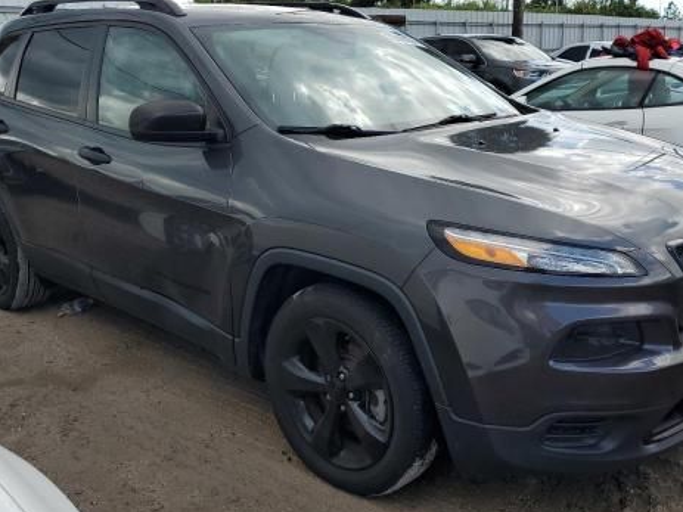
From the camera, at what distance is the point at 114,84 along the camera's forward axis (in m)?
3.66

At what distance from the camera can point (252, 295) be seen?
9.60 ft

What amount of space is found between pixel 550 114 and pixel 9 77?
9.77 feet

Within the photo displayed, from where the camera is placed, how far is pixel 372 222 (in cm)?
252

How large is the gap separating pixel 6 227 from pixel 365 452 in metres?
2.80

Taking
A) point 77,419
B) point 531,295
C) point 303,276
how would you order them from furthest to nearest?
point 77,419, point 303,276, point 531,295

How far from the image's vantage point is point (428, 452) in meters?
2.61

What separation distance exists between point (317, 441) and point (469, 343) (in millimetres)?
848

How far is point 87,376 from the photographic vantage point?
3972 millimetres

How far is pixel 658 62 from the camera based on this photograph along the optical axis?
20.8 ft

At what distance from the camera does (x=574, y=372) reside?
2214 millimetres

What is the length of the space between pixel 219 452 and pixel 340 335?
866 mm

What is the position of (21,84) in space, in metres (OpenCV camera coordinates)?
(-1.74, -0.93, 4.32)

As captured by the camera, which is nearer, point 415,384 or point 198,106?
point 415,384

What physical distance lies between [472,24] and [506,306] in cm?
2318

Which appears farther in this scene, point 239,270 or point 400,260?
point 239,270

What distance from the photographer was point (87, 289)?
398 centimetres

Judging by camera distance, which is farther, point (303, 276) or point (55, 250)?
point (55, 250)

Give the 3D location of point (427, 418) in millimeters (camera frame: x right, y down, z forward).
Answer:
(279, 527, 2527)

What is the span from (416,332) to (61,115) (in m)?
2.42

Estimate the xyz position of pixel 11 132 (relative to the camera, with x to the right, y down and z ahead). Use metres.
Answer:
(-1.77, -0.67, 4.26)

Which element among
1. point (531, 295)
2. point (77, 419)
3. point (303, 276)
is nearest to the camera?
point (531, 295)

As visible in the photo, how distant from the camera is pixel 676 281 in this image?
7.43 ft
